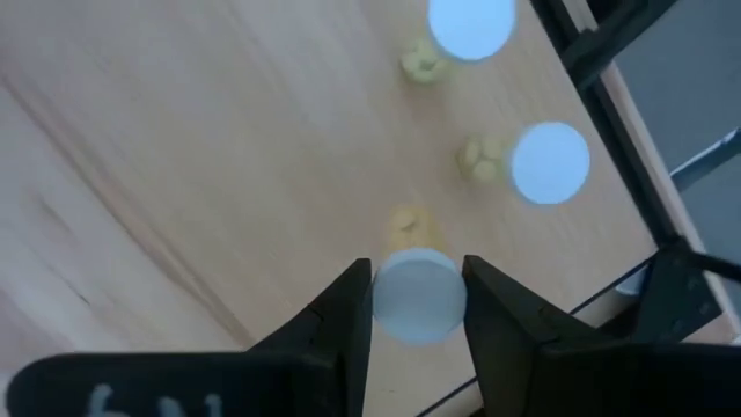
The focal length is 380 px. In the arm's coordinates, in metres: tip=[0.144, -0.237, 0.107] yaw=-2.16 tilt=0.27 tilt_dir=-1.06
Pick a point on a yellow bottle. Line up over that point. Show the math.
Yellow bottle: at (419, 295)
Spot straight below the gripper: (409, 274)
Offset right in the image: about -0.001 m
Offset up in the image: about -0.001 m
Image right, in the arm's axes = (cos(yaw), sin(yaw)) = (cos(-2.16), sin(-2.16)) = (-0.556, -0.831)
Image up, in the arm's axes = (-sin(yaw), cos(yaw)) = (0.831, -0.556)
Move = offset right * image right + offset up * image up = -0.001 * (-0.556, -0.831) + (-0.001) * (0.831, -0.556) = (0.000, 0.001) m
New position = tip + move = (0.144, -0.237) + (0.000, 0.001) = (0.144, -0.236) m
Distance to move = sqrt(0.000^2 + 0.001^2) = 0.001 m
Lined up already (within 0.02 m)? 0.001 < 0.02, so yes
